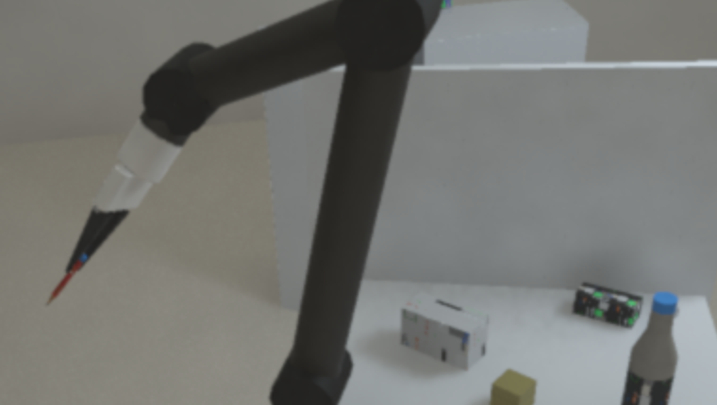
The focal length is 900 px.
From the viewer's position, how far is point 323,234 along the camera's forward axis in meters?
1.105

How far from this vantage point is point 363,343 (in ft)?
5.123

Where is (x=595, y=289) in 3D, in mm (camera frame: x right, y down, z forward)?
(403, 153, 1627)

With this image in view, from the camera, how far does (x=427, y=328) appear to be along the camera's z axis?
1.505m

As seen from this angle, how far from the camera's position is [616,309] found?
5.207 ft

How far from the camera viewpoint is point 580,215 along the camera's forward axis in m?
1.628

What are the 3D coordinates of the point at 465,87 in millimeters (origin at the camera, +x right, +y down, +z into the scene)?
(169, -185, 1545)

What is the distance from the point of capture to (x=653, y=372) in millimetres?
1283

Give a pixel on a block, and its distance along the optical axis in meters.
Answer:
(512,394), 1.371 meters

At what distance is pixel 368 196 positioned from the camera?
42.17 inches

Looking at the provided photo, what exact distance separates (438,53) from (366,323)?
106.0 cm

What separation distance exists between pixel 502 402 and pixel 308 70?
0.627m

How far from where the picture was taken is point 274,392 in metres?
1.219
